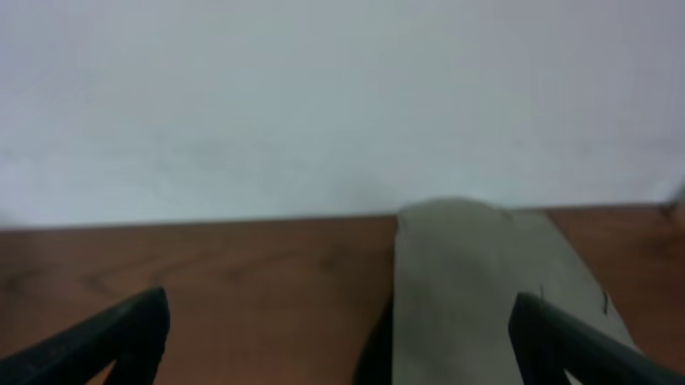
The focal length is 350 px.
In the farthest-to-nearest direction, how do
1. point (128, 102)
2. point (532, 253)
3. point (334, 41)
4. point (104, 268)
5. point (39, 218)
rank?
point (39, 218) → point (104, 268) → point (532, 253) → point (128, 102) → point (334, 41)

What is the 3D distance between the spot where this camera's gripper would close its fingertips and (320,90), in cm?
36.2

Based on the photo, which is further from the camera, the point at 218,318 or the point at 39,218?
the point at 39,218

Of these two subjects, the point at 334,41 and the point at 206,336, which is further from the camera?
the point at 206,336

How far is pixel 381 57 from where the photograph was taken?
0.40 meters

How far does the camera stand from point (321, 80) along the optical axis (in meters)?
0.41

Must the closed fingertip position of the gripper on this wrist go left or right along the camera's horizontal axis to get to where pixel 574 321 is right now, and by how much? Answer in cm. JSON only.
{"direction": "right", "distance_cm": 5.1}

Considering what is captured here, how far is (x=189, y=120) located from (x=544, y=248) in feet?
1.66

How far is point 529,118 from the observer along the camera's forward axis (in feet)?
1.50

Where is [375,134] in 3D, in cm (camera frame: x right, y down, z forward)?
(4.8, -7.6, 46.7)

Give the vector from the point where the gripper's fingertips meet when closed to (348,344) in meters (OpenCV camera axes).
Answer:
(0.011, 0.151, 0.322)

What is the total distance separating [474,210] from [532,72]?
0.20 m

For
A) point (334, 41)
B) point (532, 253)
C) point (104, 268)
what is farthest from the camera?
point (104, 268)

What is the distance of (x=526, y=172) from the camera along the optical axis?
52.3 centimetres

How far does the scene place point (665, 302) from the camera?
1.473ft

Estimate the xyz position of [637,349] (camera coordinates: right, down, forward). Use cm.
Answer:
(33.7, 17.9, 38.9)

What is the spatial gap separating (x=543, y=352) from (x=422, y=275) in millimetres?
373

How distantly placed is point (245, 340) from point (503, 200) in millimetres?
438

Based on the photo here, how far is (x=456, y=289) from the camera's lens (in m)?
0.42

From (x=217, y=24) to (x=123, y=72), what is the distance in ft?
0.42

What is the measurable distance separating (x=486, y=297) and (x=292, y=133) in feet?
1.03

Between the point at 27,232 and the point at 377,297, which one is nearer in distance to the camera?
the point at 377,297

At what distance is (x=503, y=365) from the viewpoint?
1.143ft

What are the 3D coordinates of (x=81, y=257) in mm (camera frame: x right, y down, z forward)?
(-388, 100, 518)

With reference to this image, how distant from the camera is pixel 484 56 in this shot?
0.40 meters

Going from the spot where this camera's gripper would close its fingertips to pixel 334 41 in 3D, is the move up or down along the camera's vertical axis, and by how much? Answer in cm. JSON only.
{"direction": "up", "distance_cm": 20.0}

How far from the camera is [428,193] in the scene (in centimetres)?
54.4
